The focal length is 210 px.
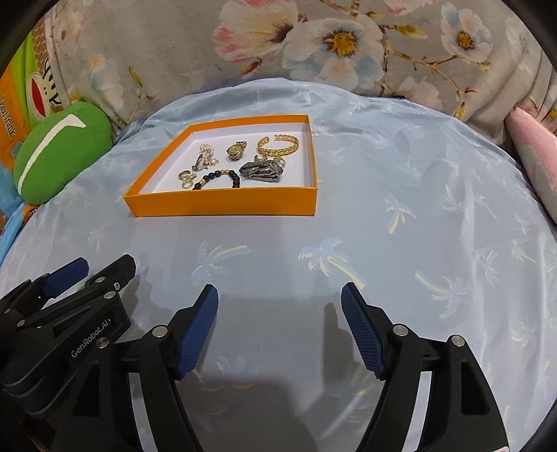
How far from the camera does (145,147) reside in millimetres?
350

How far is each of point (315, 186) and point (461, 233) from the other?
0.525 feet

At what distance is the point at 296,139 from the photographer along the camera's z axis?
0.966 feet

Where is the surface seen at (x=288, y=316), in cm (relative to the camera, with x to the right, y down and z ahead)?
(0.5, 5.3, 13.2)

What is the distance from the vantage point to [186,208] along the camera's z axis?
20.0cm

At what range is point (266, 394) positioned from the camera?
0.097m

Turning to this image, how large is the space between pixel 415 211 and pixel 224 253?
191 millimetres

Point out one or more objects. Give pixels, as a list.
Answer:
- pink pillow (536, 156)

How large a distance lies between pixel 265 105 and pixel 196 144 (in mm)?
145

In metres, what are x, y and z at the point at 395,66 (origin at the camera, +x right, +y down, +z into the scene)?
(0.253, -0.369, 0.313)

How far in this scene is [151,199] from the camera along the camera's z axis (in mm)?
192

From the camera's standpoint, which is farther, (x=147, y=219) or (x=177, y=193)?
(x=147, y=219)

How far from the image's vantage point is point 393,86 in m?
0.362

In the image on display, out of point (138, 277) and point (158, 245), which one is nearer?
point (138, 277)

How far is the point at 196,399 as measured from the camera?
0.305 ft

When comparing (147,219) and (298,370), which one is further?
(147,219)

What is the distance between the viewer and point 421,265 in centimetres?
14.9

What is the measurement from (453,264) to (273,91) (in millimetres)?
386
